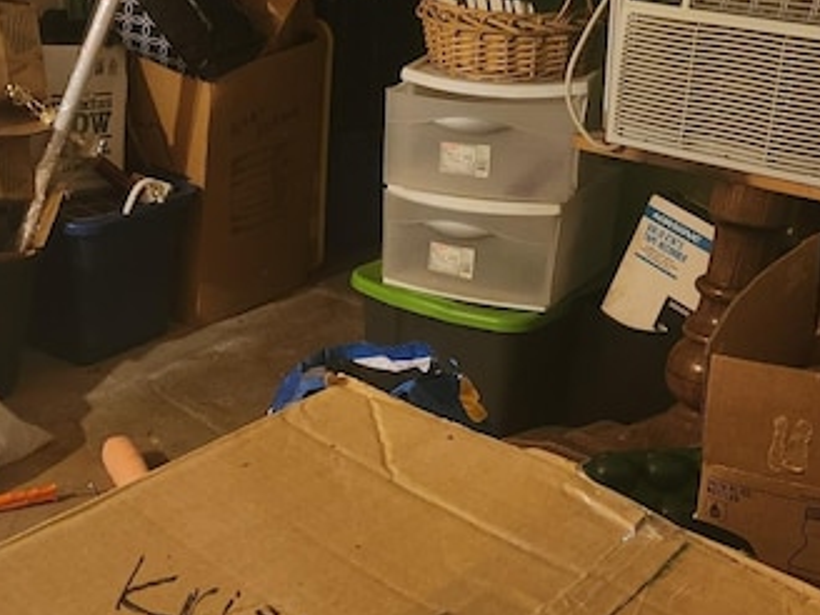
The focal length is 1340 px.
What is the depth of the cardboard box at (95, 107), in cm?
355.8
